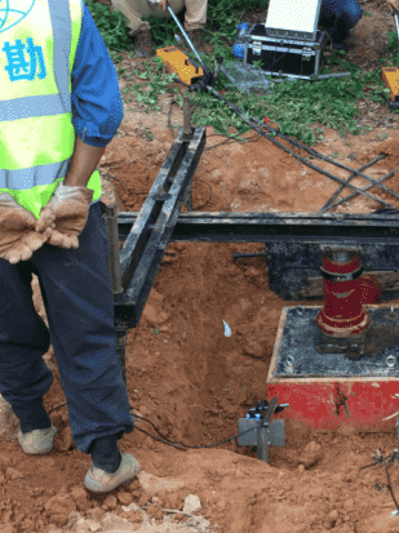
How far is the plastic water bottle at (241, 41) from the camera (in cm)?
686.7
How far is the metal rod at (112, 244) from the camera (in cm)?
297.7
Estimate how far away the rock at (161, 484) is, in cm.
299.6
